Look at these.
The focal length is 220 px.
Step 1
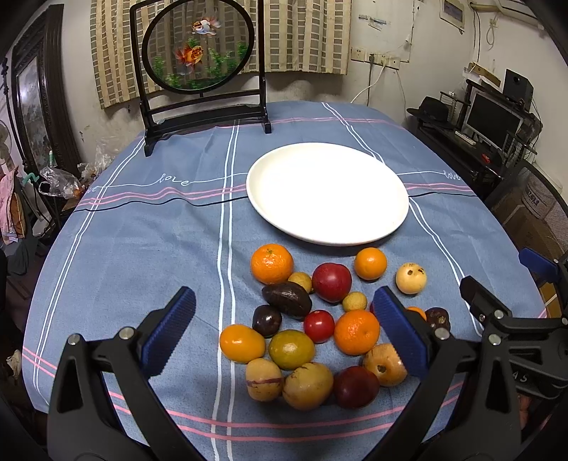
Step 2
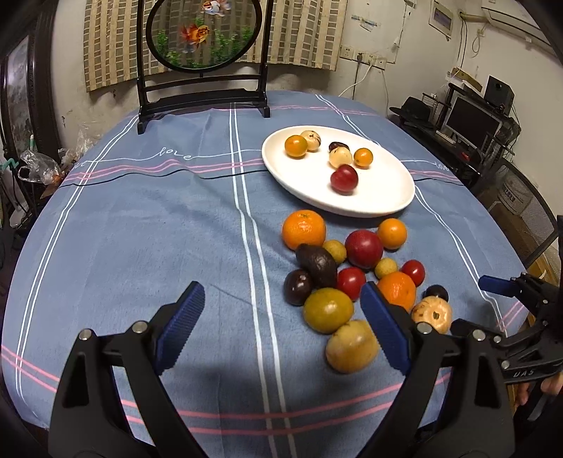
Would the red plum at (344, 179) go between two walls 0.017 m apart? No.
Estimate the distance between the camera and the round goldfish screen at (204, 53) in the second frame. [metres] 0.402
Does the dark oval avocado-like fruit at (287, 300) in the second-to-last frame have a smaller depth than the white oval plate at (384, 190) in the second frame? Yes.
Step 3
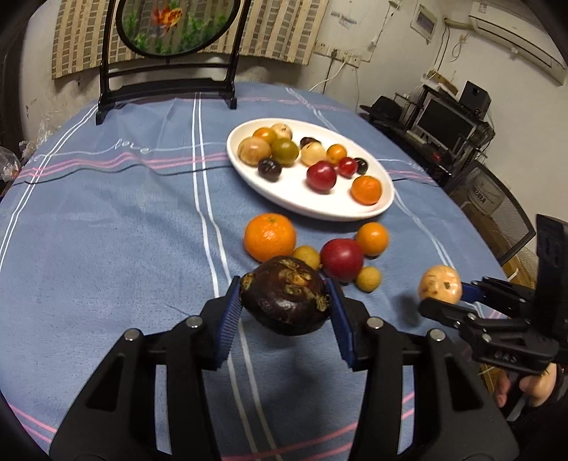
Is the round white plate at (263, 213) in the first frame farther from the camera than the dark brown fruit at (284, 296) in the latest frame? Yes.
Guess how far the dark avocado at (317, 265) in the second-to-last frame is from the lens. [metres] 0.179
